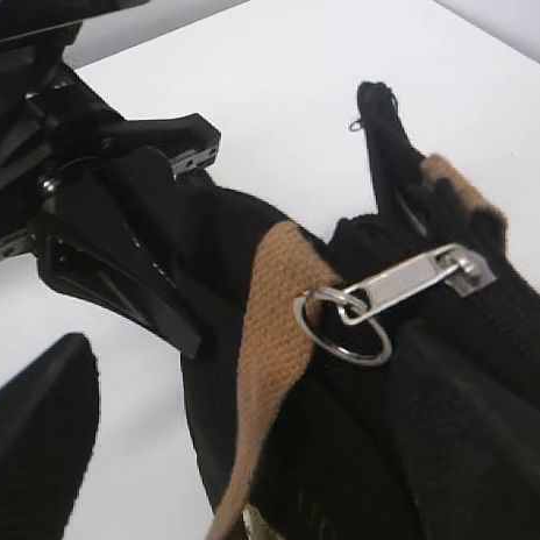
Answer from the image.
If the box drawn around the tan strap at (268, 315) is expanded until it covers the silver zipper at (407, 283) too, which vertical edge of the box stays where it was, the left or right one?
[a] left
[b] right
a

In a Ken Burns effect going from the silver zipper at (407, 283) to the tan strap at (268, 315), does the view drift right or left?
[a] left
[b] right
a

